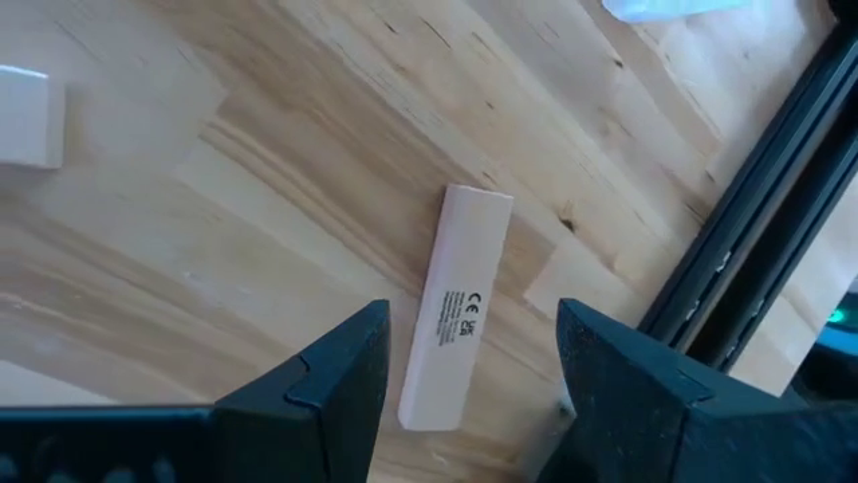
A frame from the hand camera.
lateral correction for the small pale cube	Left.
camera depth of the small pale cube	13.4 cm.
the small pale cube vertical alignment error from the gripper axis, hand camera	Up 5.3 cm.
